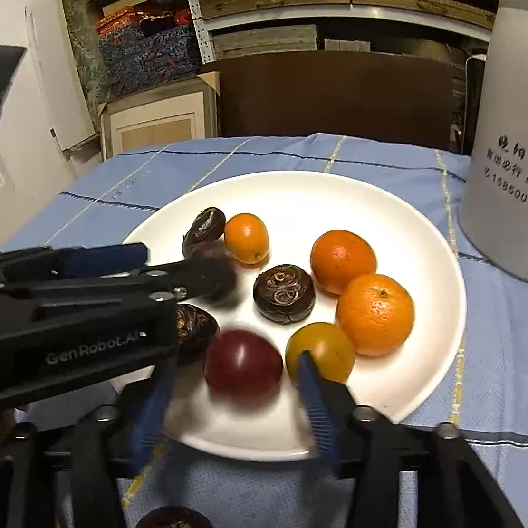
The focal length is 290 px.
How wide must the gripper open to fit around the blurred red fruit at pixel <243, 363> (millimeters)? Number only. 37
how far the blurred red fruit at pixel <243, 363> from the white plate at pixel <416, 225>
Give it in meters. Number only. 0.174
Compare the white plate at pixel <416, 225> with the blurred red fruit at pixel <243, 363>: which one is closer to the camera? blurred red fruit
